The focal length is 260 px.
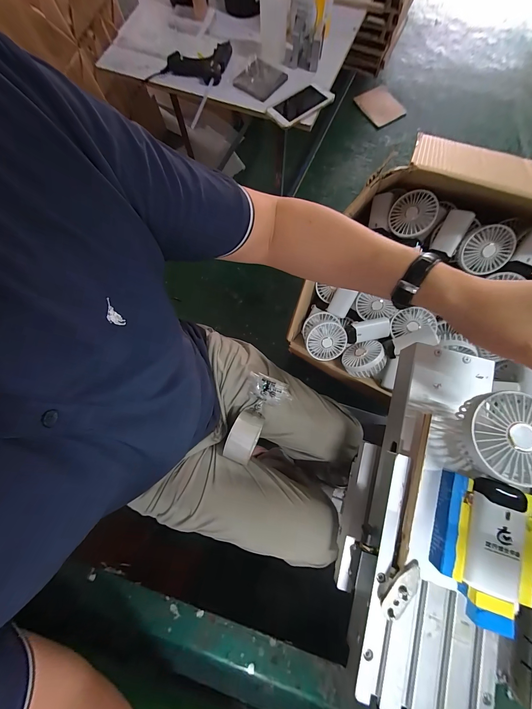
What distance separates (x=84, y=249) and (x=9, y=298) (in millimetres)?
55

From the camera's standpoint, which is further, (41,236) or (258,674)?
(258,674)

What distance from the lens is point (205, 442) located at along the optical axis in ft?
1.761

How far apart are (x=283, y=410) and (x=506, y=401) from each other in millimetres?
339

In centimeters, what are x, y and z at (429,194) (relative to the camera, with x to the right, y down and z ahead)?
(32.0, -31.3, 51.6)

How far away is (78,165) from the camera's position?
0.534 ft

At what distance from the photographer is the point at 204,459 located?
1.666ft

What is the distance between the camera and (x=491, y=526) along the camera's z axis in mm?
243

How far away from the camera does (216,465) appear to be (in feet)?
1.641

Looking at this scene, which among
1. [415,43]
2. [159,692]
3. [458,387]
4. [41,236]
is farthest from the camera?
[415,43]

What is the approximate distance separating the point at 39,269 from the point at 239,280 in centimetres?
122.0

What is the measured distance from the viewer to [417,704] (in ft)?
0.850

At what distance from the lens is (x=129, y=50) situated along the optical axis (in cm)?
68.6

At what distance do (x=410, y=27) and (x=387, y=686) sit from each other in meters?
2.669

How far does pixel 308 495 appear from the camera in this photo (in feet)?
1.565

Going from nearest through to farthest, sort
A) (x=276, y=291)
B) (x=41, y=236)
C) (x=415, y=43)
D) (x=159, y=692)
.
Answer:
(x=41, y=236)
(x=159, y=692)
(x=276, y=291)
(x=415, y=43)

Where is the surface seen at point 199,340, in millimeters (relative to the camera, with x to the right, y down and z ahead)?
(-138, -30, 548)

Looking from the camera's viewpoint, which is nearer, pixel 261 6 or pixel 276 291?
pixel 261 6

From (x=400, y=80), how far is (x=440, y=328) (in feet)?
5.776

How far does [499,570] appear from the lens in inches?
9.22

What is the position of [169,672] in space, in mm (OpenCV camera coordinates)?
(-158, 522, 432)

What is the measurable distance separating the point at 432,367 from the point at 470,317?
13.8cm

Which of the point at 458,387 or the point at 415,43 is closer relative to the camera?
the point at 458,387
